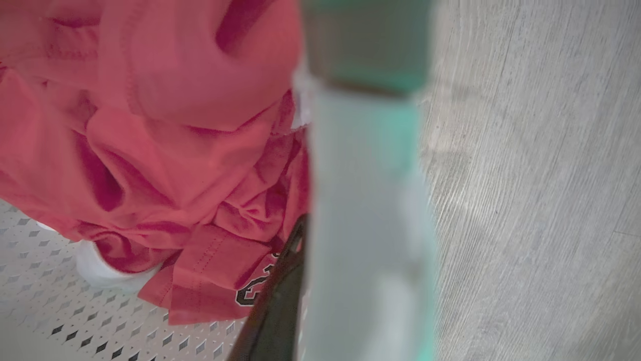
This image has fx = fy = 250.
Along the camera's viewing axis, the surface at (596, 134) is 0.19 m out.
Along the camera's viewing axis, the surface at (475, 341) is 0.28 m out.
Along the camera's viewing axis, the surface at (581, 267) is 0.24 m out.
